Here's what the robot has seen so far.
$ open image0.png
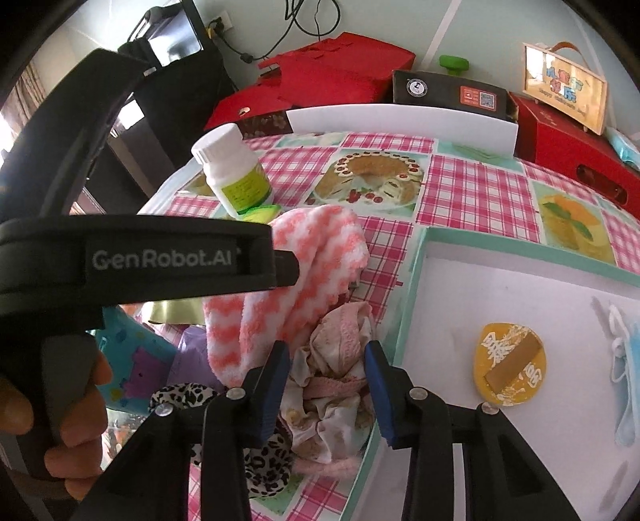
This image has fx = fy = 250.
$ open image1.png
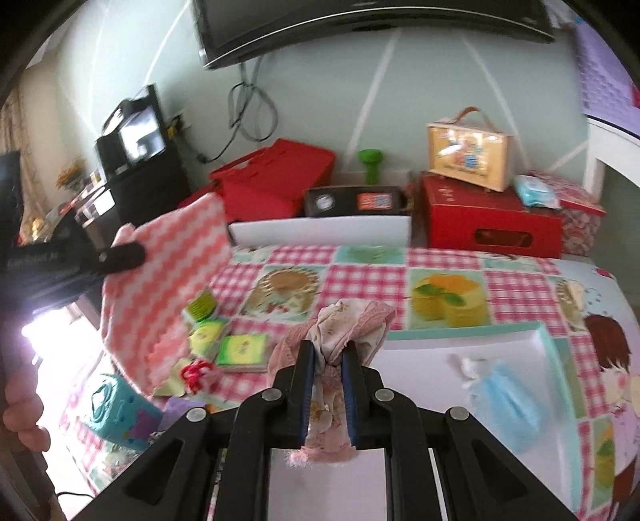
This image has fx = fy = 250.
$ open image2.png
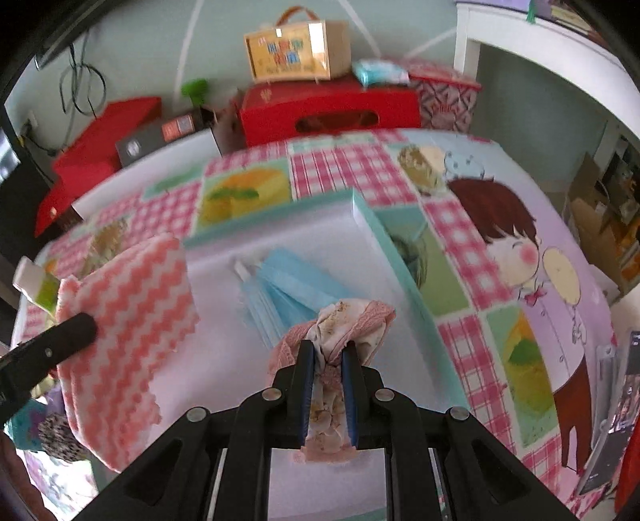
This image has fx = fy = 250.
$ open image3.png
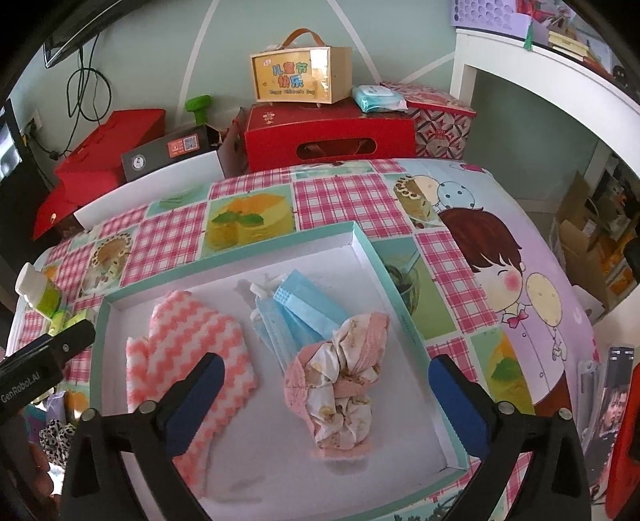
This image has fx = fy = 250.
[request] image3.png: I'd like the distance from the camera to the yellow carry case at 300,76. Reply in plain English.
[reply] About 37.2 cm from the camera.
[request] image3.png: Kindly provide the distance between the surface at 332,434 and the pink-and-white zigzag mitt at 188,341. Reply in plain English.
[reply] About 12.3 cm, straight-line.
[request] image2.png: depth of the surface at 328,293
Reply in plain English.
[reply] Roughly 14.6 cm.
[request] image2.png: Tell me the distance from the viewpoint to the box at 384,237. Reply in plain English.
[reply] The depth is 17.4 cm.
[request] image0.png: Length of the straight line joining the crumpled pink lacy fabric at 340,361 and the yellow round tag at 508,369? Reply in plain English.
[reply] Around 9.4 cm.
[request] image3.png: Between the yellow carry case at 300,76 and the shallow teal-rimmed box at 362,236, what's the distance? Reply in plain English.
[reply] Just about 41.9 cm.
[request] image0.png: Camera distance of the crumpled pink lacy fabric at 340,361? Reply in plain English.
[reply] 11.8 cm, roughly.
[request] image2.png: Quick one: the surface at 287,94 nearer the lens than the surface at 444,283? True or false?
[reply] false
